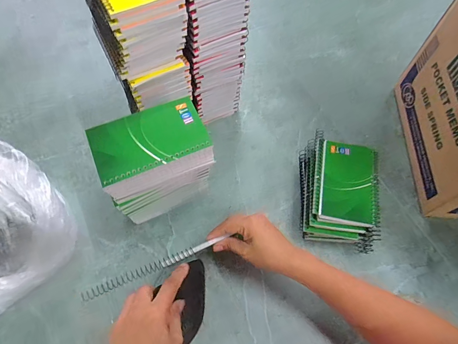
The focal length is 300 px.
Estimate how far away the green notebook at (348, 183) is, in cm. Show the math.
Endpoints: (348, 144), (348, 225)
Physical span: about 12.3 cm
Apparent span = 225 - 144 = 81 px
Distance = focal length * physical span / apparent span = 300 * 12.3 / 81 = 45.6 cm
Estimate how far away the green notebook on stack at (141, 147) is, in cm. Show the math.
Endpoints: (93, 159), (203, 123)
Physical span: about 13.6 cm
Apparent span = sqrt((203 - 93)^2 + (159 - 123)^2) = 116 px
Distance = focal length * physical span / apparent span = 300 * 13.6 / 116 = 35.2 cm
